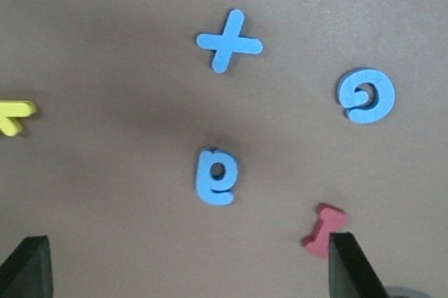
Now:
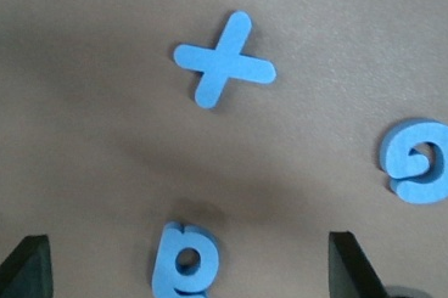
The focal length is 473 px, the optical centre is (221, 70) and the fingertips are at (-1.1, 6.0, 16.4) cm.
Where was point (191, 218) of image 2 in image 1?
[218, 144]
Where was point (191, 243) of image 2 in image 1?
[219, 159]
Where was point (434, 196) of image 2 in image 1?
[373, 117]
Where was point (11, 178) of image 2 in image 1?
[102, 128]
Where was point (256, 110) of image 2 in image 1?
[253, 71]
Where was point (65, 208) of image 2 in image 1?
[137, 144]
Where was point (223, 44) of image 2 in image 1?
[227, 31]
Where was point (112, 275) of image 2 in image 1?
[170, 184]
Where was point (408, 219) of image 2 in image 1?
[358, 135]
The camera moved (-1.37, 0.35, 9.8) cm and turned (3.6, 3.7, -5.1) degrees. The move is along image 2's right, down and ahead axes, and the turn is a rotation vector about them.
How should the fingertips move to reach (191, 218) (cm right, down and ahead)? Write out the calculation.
Same point in image 1: (218, 144)
Lens distortion: small
Corrected for the turn = (218, 144) rotated by (-3.6, -3.7, 5.1) degrees = (179, 173)
Shift in y = 173 − 218 = -45 px
Pixels from centre = 173 − 70 = 103 px
Depth = (focal length × move down − pixels from centre × move ahead) / shift = (473 × 0.35 − 103 × 9.8) / (-45) = (165.55 − 1009.4) / (-45) = -843.85 / (-45) = 18.8 cm
Right of the camera = (x − centre x) × depth / focal length = (191 − 221) × 18.8 / 473 = -1.2 cm
Down from the camera = (y − centre y) × depth / focal length = (218 − 70) × 18.8 / 473 = 5.9 cm
Offset = (right, down, depth) − fingertips = (-1.2, 5.9, 18.8) − (-1.1, 6.0, 16.4) = (-0.1, -0.1, 2.4) cm
If I closed now, would that point be between the fingertips? no
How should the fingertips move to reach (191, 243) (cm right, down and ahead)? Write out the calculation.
Same point in image 1: (219, 159)
Lens distortion: small
Corrected for the turn = (219, 159) rotated by (-3.6, -3.7, 5.1) degrees = (179, 189)
Shift in y = 189 − 243 = -54 px
Pixels from centre = 189 − 70 = 119 px
Depth = (focal length × move down − pixels from centre × move ahead) / shift = (473 × 0.35 − 119 × 9.8) / (-54) = (165.55 − 1166.2) / (-54) = -1000.65 / (-54) = 18.5 cm
Right of the camera = (x − centre x) × depth / focal length = (191 − 221) × 18.5 / 473 = -1.2 cm
Down from the camera = (y − centre y) × depth / focal length = (243 − 70) × 18.5 / 473 = 6.8 cm
Offset = (right, down, depth) − fingertips = (-1.2, 6.8, 18.5) − (-1.1, 6.0, 16.4) = (-0.1, 0.8, 2.1) cm
If I closed now, would that point be between the fingertips? no
